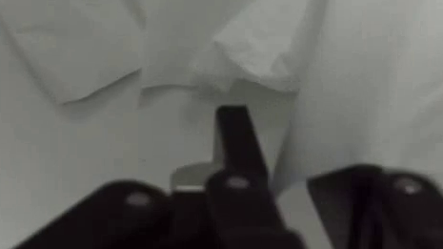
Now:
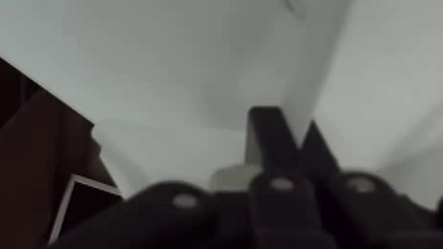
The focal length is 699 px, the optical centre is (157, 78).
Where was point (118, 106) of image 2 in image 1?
out of view
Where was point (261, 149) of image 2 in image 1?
on the gripper
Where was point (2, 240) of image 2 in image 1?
out of view
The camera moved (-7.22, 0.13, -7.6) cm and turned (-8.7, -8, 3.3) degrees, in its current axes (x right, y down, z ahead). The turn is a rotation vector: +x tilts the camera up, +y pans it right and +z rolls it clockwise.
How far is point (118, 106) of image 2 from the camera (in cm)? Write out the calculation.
Match in image 1: out of view, so can't triangulate
Depth ≈ 40.1 cm
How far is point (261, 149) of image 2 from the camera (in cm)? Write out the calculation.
Match in image 1: it moves with the camera, so can't triangulate
Depth ≈ 15.0 cm
